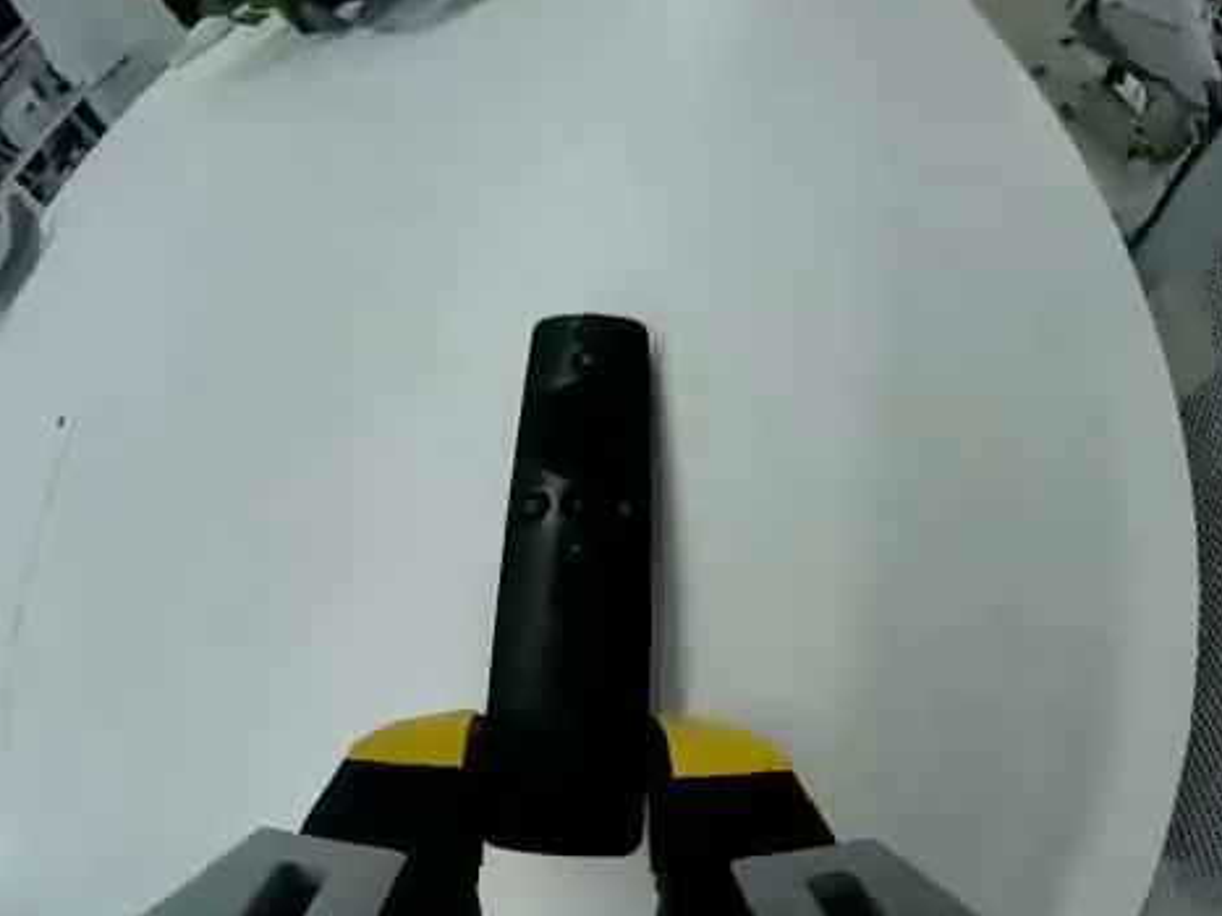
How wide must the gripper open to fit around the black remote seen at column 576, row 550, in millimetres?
around 36 millimetres

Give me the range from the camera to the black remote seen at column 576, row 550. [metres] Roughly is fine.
around 0.12 metres

